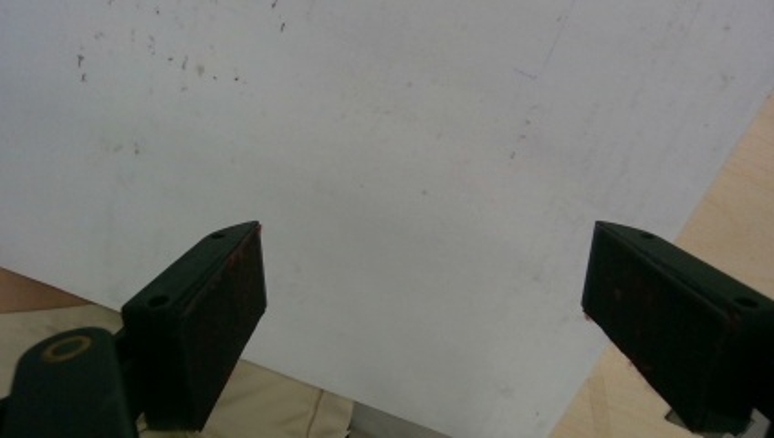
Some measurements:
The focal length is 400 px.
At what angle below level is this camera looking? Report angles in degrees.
75
